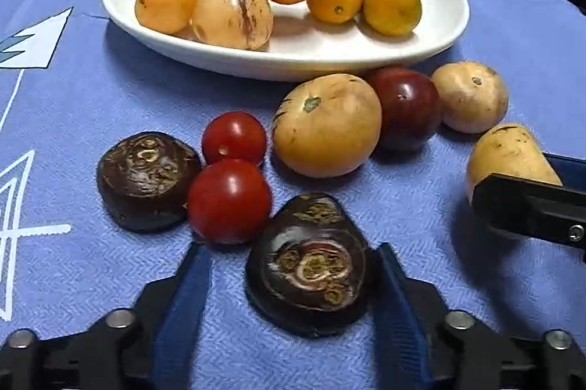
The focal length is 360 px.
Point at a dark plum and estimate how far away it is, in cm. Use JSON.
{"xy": [407, 107], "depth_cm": 14.2}
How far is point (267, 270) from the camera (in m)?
0.105
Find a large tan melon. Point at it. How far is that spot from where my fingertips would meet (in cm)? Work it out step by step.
Where the fingertips would meet: pixel (291, 252), depth ≈ 13.1 cm
Large tan melon: pixel (328, 125), depth ≈ 12.9 cm
Ahead = object depth − fingertip depth = 12.9 − 13.1 = -0.2 cm
Right of the fingertips ≈ 1.4 cm
Down from the fingertips ≈ -4.7 cm
Total distance = √(ahead² + right² + down²) = √((-0.2)² + 1.4² + (-4.7)²) = 4.9 cm
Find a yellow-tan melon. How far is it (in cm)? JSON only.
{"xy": [508, 159], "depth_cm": 11.0}
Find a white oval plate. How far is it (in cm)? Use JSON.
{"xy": [442, 20], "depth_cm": 21.6}
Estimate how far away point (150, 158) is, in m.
0.127
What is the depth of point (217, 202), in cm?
11.5
